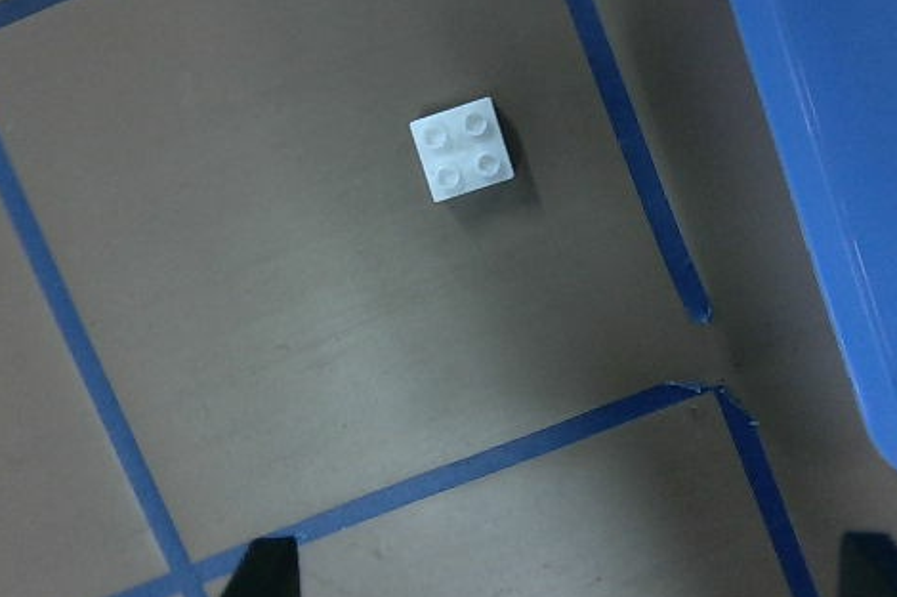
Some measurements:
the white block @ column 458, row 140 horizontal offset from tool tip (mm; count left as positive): 30
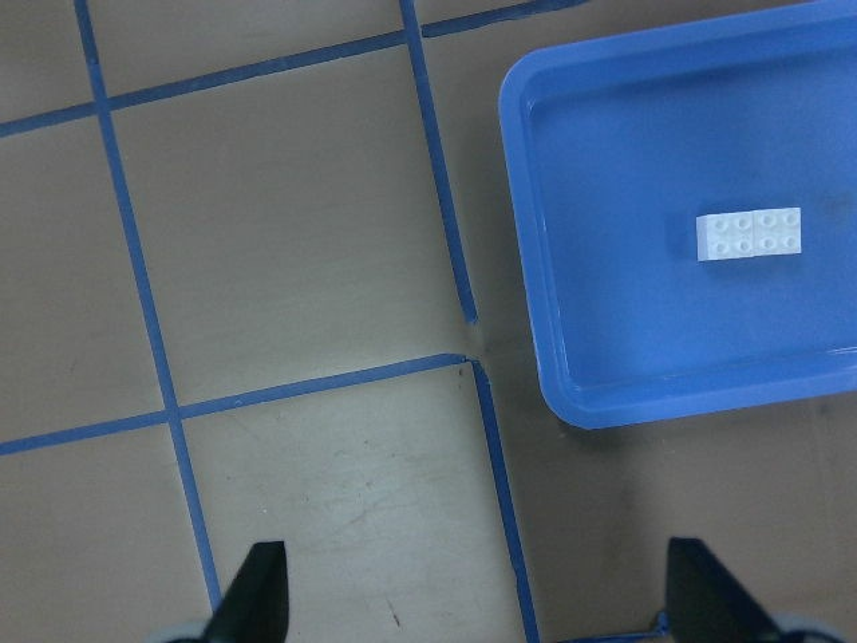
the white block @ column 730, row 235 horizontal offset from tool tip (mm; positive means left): -197
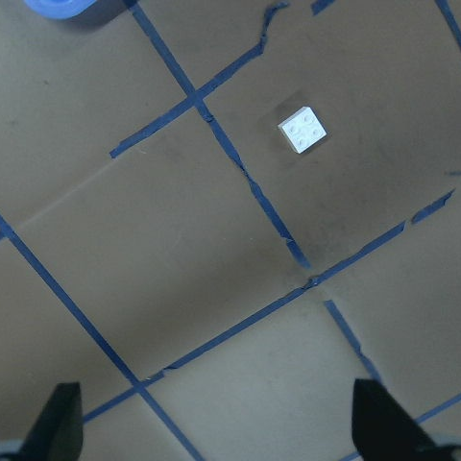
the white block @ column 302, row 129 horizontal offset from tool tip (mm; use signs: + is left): -104
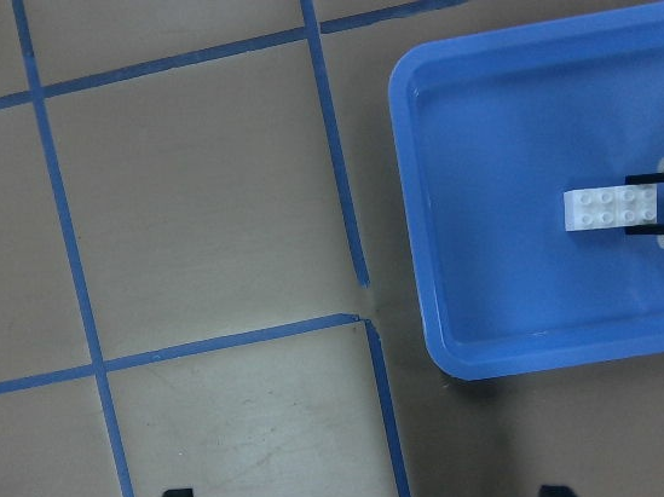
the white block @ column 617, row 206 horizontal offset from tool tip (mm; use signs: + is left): -217
